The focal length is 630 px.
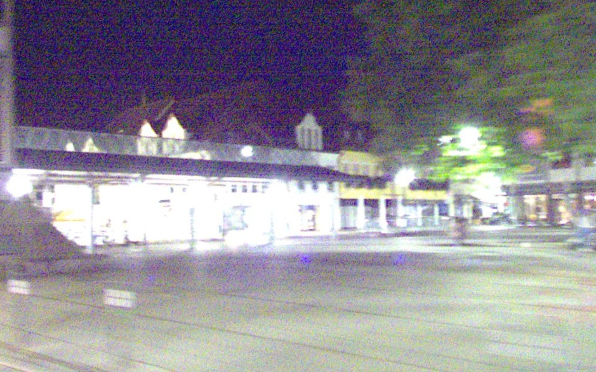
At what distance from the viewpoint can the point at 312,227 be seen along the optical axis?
188 ft

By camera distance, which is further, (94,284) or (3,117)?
(3,117)

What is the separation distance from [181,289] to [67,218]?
4573cm

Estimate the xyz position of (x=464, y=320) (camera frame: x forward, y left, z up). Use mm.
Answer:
(8480, -2229, -1766)

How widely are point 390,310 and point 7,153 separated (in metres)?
12.4

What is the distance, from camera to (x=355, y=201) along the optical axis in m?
58.4

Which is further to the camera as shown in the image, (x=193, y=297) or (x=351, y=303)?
(x=193, y=297)

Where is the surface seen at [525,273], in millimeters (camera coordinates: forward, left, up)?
(14747, -5281, -1986)

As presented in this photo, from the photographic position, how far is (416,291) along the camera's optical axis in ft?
38.1

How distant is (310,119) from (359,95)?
1178 inches

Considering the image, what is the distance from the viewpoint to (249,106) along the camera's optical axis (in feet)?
179

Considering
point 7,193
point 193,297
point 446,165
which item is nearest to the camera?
point 193,297

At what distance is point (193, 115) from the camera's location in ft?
194

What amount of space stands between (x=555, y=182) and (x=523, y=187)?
9.02ft

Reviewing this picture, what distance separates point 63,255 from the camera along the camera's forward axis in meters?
16.8

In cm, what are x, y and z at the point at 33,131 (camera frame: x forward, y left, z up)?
(2775, 1162, 232)

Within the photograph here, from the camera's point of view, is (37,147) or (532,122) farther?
(37,147)

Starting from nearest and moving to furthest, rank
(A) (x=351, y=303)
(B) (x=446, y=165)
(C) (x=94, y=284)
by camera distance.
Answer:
(A) (x=351, y=303) → (C) (x=94, y=284) → (B) (x=446, y=165)

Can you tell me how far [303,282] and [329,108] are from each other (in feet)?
167

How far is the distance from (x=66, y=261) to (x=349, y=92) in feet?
42.7

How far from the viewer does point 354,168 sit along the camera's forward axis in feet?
192

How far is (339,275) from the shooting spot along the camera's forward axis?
48.9ft

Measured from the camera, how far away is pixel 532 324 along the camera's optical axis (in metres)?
8.15
